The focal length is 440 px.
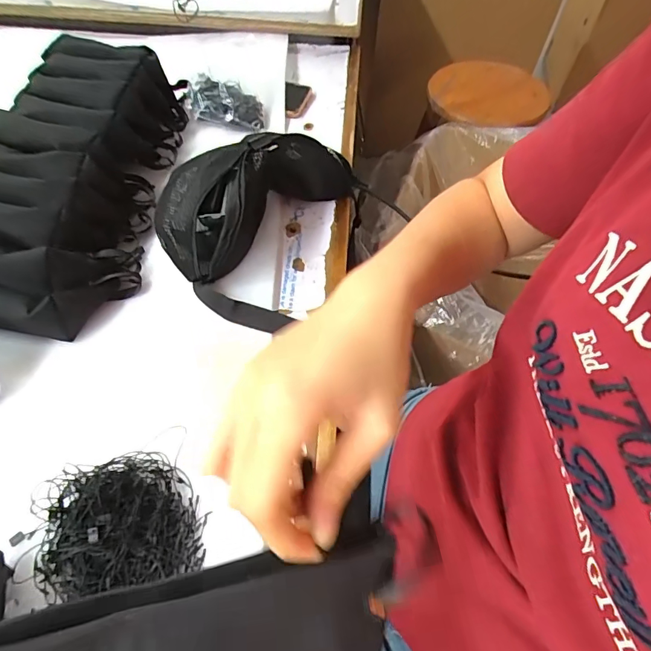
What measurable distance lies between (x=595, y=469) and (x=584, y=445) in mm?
12

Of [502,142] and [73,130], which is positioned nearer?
[73,130]

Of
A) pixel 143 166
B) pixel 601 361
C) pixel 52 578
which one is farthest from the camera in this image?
pixel 143 166

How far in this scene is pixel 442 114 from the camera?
0.982 meters

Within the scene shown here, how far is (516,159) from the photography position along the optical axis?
0.308 m

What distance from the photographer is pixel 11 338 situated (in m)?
0.449

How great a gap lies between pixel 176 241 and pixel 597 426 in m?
0.436

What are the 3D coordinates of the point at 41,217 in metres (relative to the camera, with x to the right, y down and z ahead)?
(-0.283, -0.108, 0.435)

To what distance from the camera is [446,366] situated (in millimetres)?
664

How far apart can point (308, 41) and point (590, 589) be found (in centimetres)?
84.4

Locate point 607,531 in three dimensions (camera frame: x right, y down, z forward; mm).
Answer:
(126, 92, 196)

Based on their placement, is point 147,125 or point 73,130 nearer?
point 73,130

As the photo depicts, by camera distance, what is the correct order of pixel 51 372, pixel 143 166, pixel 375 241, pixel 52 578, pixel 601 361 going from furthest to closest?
pixel 375 241, pixel 143 166, pixel 51 372, pixel 52 578, pixel 601 361

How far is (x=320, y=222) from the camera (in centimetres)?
55.8

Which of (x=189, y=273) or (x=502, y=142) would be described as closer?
(x=189, y=273)

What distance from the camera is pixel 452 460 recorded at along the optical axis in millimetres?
301

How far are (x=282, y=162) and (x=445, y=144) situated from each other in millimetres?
540

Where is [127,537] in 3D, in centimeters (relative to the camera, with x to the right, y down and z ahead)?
(-15.1, 16.2, 33.3)

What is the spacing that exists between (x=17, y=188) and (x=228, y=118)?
290 mm

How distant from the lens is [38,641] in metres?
0.172

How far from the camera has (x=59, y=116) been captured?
501mm

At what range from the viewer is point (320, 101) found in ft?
2.304

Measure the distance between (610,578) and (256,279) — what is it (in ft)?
1.311
